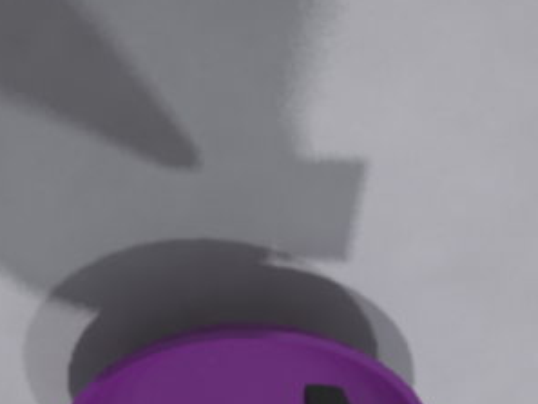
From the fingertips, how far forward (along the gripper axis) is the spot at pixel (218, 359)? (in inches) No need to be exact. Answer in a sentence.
Counting only the direction the gripper points, the spot at pixel (218, 359) is ahead of the jaw tips by 2 in.
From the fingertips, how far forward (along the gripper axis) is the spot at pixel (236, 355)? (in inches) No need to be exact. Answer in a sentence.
Counting only the direction the gripper points, the spot at pixel (236, 355) is ahead of the jaw tips by 2 in.
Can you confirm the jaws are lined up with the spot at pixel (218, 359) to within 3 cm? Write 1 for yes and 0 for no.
0
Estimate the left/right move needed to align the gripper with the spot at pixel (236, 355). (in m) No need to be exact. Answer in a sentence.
Laterally, the spot at pixel (236, 355) lies away from the gripper tips by 0.03 m to the right.
